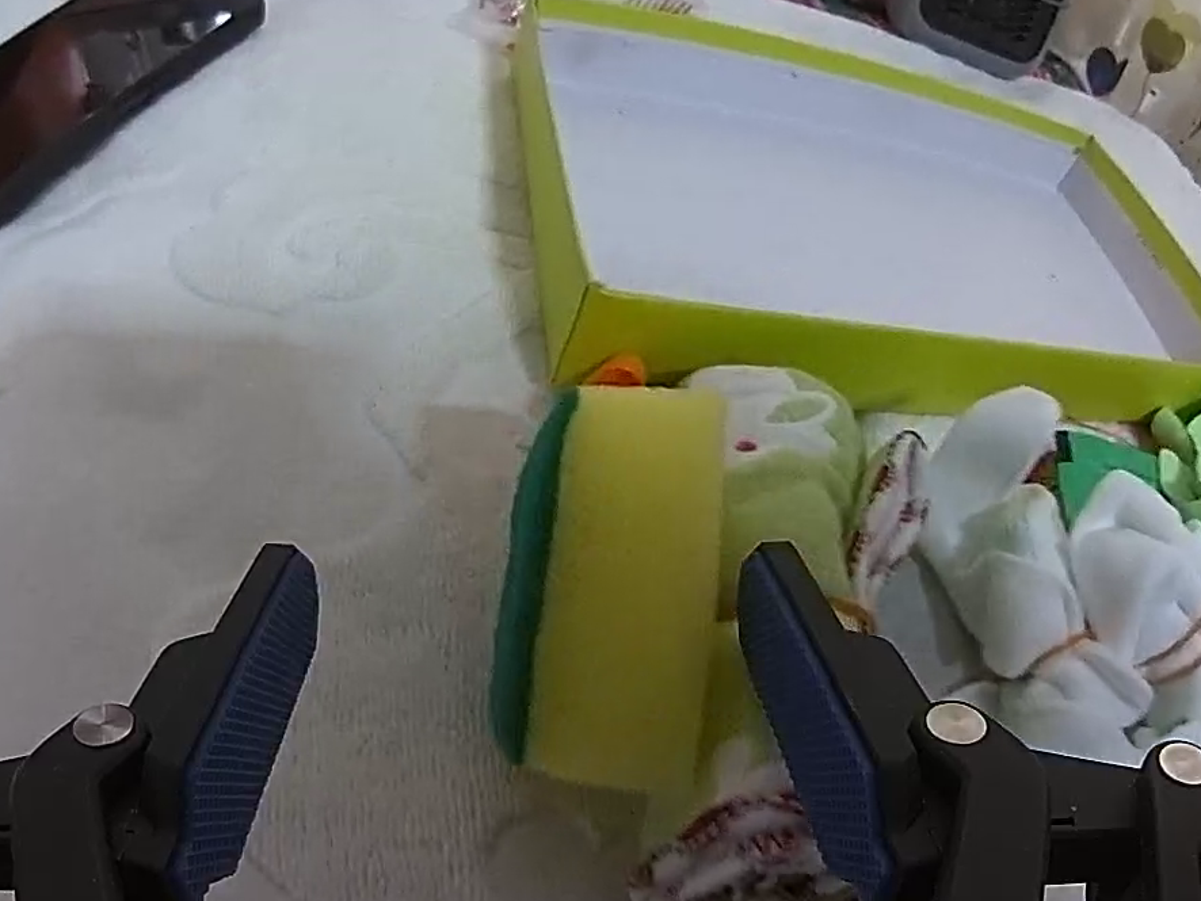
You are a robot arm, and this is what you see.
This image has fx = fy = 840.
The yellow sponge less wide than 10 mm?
No.
